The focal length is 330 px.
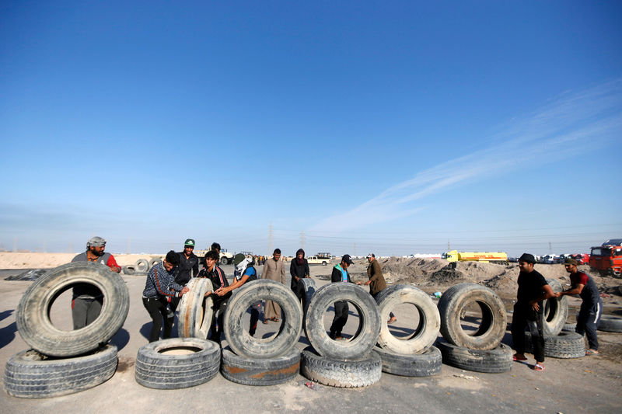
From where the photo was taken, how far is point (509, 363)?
5895 millimetres

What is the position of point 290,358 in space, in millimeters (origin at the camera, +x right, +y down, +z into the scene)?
(-326, 2396, 5176)

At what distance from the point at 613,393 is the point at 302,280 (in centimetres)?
619

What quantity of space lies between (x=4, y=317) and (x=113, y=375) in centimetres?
715

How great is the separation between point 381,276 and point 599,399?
5276mm

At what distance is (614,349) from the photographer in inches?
295

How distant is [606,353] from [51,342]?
1058 centimetres

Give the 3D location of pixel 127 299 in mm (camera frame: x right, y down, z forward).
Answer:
(-2961, 1490, 5273)

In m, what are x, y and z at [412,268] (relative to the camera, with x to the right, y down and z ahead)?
(10.75, 6.51, 34.69)

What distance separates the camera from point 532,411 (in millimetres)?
4395

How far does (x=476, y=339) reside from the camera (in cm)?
635

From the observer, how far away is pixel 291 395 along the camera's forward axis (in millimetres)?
4668

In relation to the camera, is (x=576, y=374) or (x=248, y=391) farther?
(x=576, y=374)

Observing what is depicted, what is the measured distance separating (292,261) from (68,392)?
5567mm

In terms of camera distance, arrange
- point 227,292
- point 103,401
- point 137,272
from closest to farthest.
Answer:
point 103,401
point 227,292
point 137,272

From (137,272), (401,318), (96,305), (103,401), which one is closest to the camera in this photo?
(103,401)

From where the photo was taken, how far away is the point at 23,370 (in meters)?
4.29

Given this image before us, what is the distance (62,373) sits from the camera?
440 centimetres

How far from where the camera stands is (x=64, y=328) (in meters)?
8.34

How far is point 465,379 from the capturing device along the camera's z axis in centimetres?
550

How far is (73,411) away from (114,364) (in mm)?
1016

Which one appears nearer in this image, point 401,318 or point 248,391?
point 248,391
